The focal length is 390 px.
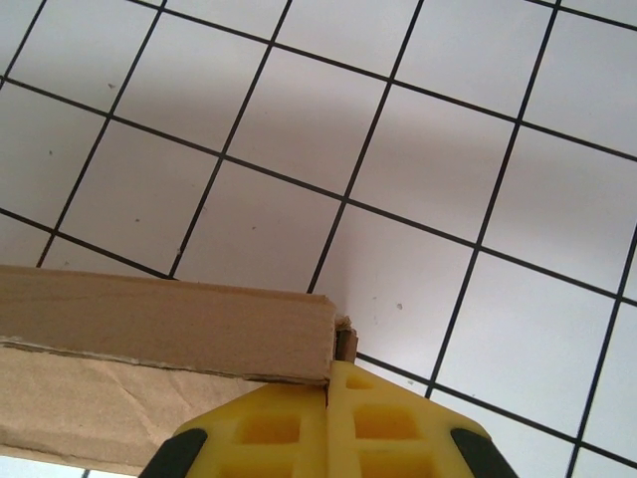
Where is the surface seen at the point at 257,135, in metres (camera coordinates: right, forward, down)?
(-0.046, 0.300, -0.082)

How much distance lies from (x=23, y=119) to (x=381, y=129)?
28.7 centimetres

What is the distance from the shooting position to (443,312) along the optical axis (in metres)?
0.272

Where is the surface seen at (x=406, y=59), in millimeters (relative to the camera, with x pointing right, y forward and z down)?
(68, 302, -142)

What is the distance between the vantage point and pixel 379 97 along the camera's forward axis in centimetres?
29.9

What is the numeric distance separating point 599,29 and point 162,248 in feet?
1.210

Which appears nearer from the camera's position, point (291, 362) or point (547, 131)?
point (291, 362)

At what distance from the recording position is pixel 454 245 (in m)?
0.278

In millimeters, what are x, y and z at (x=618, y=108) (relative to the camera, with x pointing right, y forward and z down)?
(221, 286, -99)

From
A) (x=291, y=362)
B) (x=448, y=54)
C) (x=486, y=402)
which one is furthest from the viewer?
(x=448, y=54)

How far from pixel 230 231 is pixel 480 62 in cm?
22.9

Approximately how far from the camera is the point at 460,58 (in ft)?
0.983

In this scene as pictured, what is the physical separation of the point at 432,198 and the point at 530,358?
0.128m

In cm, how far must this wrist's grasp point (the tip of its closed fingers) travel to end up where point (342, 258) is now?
19.1

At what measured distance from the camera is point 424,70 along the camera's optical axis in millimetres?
300

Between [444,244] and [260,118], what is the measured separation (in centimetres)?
16.7

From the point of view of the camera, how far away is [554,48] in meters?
0.296

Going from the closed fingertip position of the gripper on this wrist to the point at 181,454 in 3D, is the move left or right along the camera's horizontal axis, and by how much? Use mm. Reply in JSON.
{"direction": "left", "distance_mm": 22}

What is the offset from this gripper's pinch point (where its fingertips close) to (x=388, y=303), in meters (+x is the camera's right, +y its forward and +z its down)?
(0.047, 0.182, 0.008)

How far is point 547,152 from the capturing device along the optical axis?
0.933 feet

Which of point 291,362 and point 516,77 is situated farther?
point 516,77

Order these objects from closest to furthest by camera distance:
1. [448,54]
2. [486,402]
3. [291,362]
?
[291,362] < [486,402] < [448,54]

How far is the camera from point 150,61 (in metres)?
0.315

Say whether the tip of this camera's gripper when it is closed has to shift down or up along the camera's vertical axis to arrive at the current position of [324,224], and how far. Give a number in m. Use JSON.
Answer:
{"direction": "up", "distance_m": 0.048}

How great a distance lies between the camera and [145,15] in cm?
32.2

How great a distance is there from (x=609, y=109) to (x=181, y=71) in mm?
327

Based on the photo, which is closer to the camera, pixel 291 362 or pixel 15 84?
pixel 291 362
